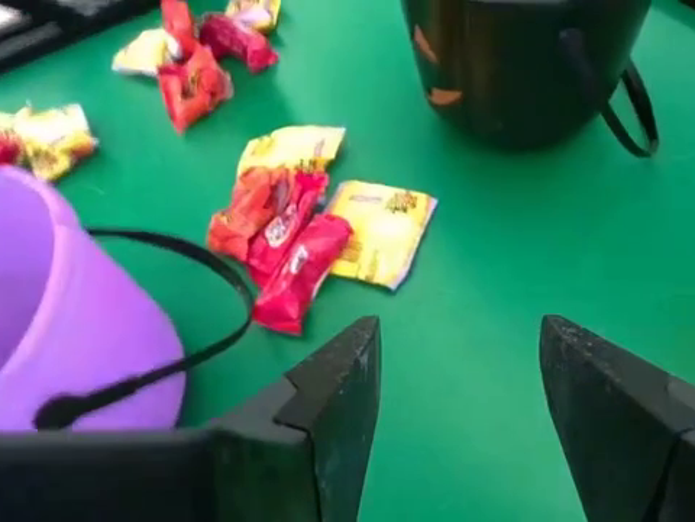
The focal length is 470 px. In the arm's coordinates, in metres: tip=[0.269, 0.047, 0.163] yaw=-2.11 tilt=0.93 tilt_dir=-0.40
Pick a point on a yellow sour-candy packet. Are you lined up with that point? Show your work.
Yellow sour-candy packet: pixel (385, 212)
Where the gripper would land, going straight down: (494, 457)
Error right in the image ≈ -0.064 m
Error up in the image ≈ 0.163 m
Image right, in the arm's axes = (cos(yaw), sin(yaw)) = (cos(-2.11), sin(-2.11)) = (-0.513, -0.858)
Image up, in the arm's axes = (-sin(yaw), cos(yaw)) = (0.858, -0.513)
Move = error right × image right + error up × image up = -0.064 × (-0.513, -0.858) + 0.163 × (0.858, -0.513) = (0.173, -0.029) m
Goal = tip + move = (0.269, 0.047) + (0.173, -0.029) = (0.442, 0.018) m
Distance to move = √(0.173² + (-0.029)²) = 0.175 m
Lined up (within 0.02 m)? 0.175 ≥ 0.02, so no
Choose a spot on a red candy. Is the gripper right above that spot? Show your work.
Red candy: pixel (290, 290)
Where the gripper would land, going straight down: (494, 457)
Error right in the image ≈ -0.120 m
Error up in the image ≈ 0.097 m
Image right, in the arm's axes = (cos(yaw), sin(yaw)) = (cos(-2.11), sin(-2.11)) = (-0.513, -0.858)
Image up, in the arm's axes = (-sin(yaw), cos(yaw)) = (0.858, -0.513)
Move = error right × image right + error up × image up = -0.120 × (-0.513, -0.858) + 0.097 × (0.858, -0.513) = (0.145, 0.053) m
Goal = tip + move = (0.269, 0.047) + (0.145, 0.053) = (0.414, 0.100) m
Distance to move = √(0.145² + 0.053²) = 0.154 m
Lined up (within 0.02 m)? 0.154 ≥ 0.02, so no
